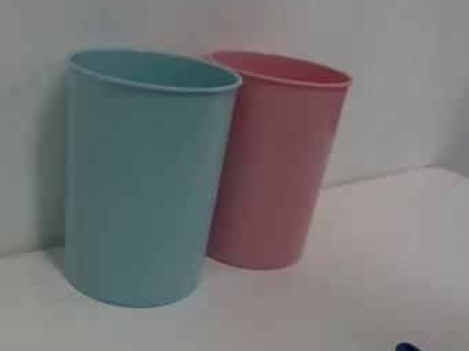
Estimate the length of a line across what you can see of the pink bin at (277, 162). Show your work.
Physical size ~ 26.5 cm
Edge pixels: (270, 269), (281, 56)
Apparent size = sqrt((281 - 270)**2 + (269 - 56)**2) = 213 px
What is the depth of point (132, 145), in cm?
46.6
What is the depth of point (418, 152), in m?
1.037
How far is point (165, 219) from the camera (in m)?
0.504
